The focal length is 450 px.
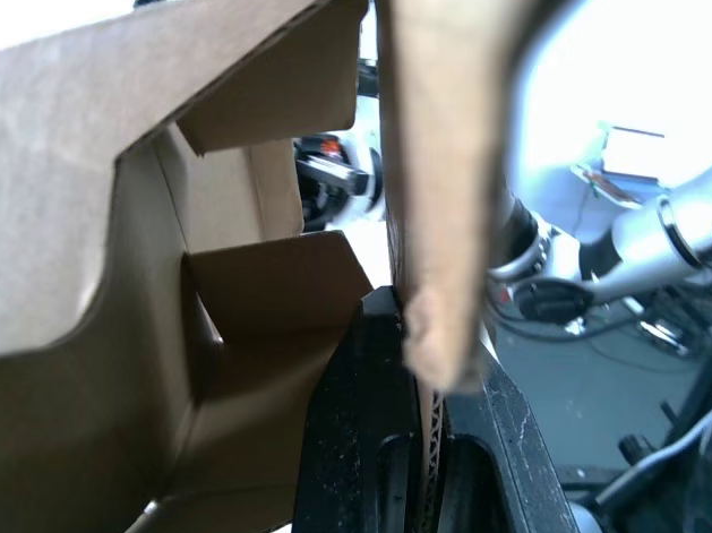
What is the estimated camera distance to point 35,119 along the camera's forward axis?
67 millimetres

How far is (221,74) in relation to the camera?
5.9 cm

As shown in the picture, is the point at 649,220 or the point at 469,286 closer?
the point at 469,286

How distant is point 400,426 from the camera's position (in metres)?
0.062

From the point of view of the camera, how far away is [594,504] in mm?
520

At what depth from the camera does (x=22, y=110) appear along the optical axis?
67 mm

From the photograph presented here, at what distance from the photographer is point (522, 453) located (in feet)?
0.198

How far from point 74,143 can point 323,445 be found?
0.058 meters

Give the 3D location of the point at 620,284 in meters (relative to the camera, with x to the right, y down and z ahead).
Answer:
(0.214, 0.015, 0.356)

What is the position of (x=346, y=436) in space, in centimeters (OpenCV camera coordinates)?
(-0.1, 2.3, 6.2)

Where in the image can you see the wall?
(611, 61)

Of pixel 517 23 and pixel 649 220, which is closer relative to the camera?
pixel 517 23

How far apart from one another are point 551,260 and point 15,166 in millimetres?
387

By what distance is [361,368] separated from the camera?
71 mm

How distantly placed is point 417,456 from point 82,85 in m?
0.072

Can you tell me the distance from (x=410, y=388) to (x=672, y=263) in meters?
0.345

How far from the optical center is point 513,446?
0.061m
